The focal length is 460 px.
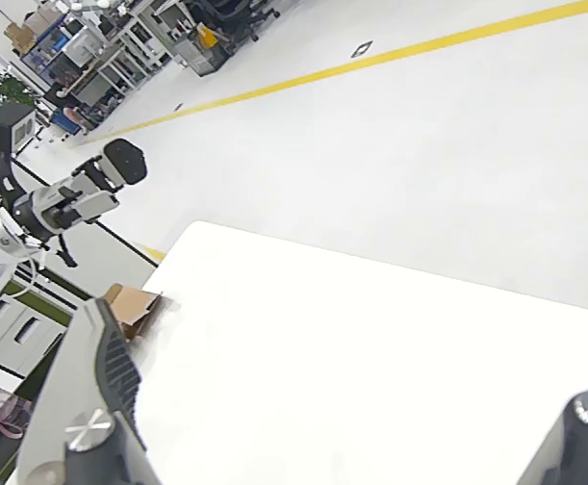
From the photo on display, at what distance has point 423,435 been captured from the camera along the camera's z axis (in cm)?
34.7

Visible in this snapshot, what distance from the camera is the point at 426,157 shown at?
165.5cm

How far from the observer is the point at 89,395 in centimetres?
9.3

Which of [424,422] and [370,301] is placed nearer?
[424,422]

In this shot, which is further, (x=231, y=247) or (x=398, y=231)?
(x=398, y=231)

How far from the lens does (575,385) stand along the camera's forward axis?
0.941 ft

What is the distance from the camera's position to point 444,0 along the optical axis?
7.953ft

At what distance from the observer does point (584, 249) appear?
996 mm

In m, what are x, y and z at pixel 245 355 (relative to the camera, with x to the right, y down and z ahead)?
(-0.059, 0.136, 0.571)

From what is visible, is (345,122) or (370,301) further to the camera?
(345,122)

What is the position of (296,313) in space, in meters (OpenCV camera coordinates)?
(0.004, 0.083, 0.555)

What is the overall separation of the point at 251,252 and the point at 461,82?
58.54 inches

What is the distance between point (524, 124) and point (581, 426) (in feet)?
5.186

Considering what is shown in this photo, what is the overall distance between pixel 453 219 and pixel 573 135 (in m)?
0.430

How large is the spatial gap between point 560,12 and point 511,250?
116.0 cm

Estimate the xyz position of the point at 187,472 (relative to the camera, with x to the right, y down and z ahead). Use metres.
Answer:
(-0.120, 0.254, 0.515)

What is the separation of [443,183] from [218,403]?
1190 millimetres

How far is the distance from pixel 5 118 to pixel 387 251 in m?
1.136

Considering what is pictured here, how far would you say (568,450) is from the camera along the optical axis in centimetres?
6.5

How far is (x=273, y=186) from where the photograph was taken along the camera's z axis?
230.6cm

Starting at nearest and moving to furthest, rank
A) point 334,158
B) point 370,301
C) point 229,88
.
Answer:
point 370,301, point 334,158, point 229,88

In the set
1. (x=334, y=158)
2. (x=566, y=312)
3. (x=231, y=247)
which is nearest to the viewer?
(x=566, y=312)

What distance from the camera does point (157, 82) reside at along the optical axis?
5483 mm
